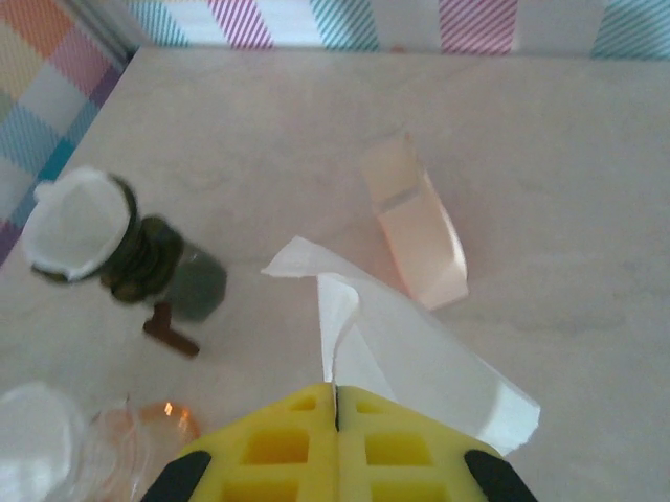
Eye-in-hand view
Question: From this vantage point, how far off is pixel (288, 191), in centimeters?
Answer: 52.3

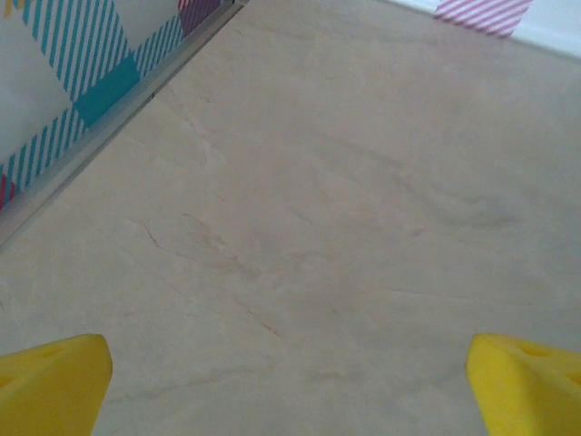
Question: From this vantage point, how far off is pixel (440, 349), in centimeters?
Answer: 22.5

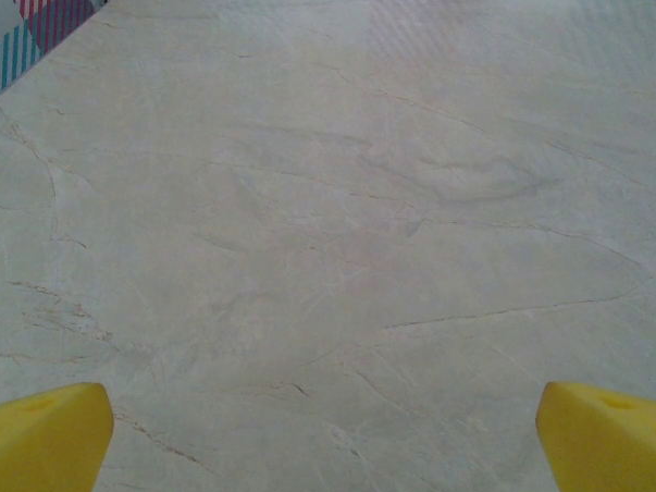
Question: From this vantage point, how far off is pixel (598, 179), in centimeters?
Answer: 22.0

